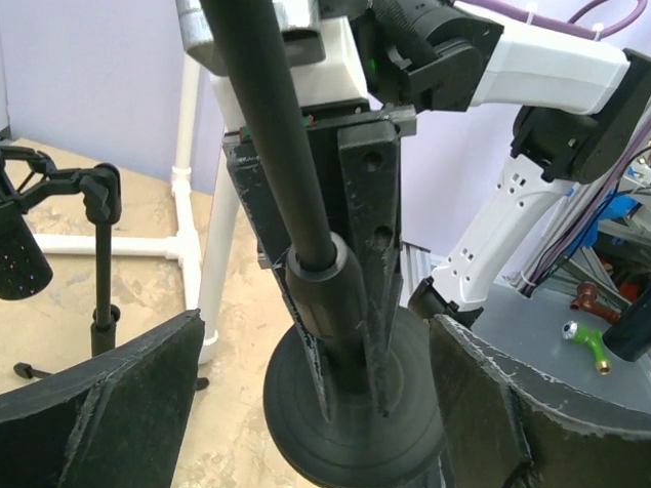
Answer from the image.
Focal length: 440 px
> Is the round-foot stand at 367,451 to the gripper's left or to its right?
Right
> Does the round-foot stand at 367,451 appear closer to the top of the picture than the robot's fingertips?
No
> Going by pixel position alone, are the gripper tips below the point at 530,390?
No
